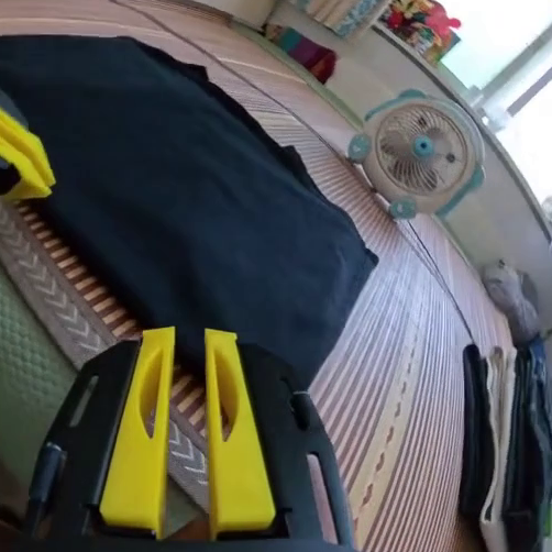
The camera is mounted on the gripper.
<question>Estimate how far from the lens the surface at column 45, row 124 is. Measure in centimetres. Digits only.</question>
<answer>36.7</answer>
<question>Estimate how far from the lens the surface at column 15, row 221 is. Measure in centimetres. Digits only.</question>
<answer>28.4</answer>
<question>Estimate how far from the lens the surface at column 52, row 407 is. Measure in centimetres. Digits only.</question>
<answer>22.5</answer>
